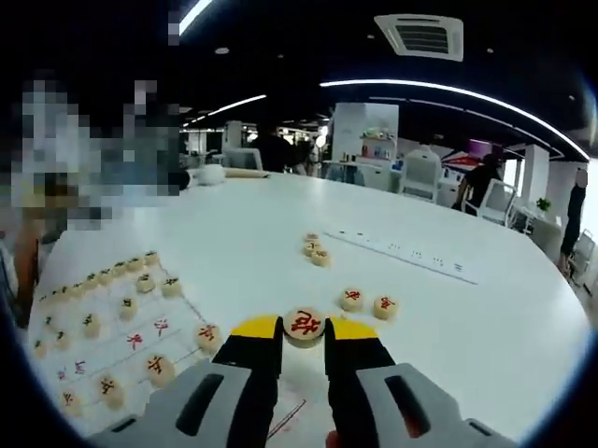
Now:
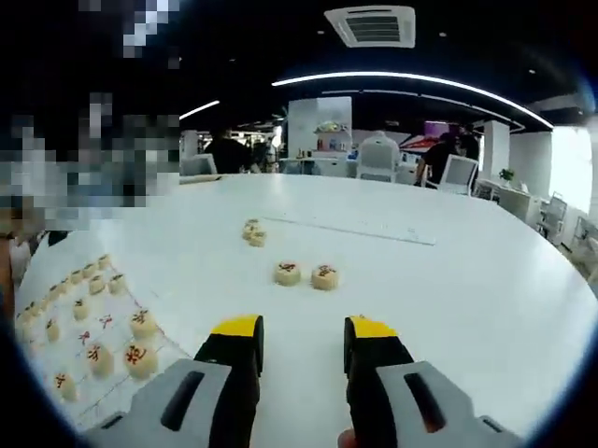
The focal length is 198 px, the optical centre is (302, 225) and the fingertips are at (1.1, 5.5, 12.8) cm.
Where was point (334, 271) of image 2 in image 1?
[393, 303]
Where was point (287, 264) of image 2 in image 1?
[353, 292]
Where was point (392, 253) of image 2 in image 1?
[438, 287]
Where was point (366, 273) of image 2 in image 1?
[418, 307]
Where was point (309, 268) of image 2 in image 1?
[371, 297]
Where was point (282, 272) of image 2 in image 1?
[349, 300]
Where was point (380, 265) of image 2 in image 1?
[429, 300]
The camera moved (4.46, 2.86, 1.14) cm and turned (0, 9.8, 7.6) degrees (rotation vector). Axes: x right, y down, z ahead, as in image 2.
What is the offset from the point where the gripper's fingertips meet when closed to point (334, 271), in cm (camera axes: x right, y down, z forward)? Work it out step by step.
Match in image 1: (393, 303)
Lens distortion: too large to triangulate
Depth ≈ 18.4 cm
Right of the camera = (x - centre x) · depth / focal length = (334 - 302) · 18.4 / 198 = 3.0 cm
Down from the camera = (y - centre y) · depth / focal length = (271 - 225) · 18.4 / 198 = 4.3 cm
Offset = (right, down, depth) - fingertips = (3.0, 4.3, 18.4) - (1.1, 5.5, 12.8) = (1.9, -1.2, 5.6) cm
Between the fingers? no
